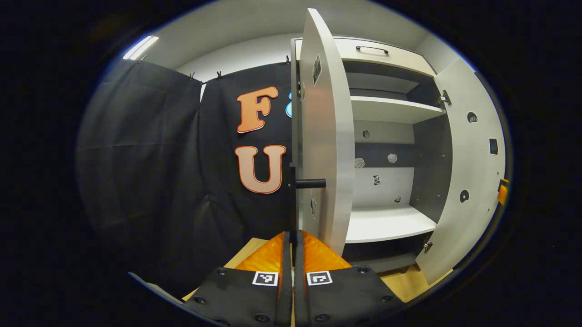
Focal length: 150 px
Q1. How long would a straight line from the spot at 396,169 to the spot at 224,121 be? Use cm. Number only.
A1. 99.0

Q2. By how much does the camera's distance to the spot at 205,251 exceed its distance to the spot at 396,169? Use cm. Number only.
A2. 10.4

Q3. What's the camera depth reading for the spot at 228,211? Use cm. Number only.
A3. 84.4

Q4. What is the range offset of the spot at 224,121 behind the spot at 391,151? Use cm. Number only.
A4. 29.9

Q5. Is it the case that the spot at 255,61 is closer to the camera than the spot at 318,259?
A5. no

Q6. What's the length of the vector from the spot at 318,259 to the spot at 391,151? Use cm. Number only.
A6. 61.3

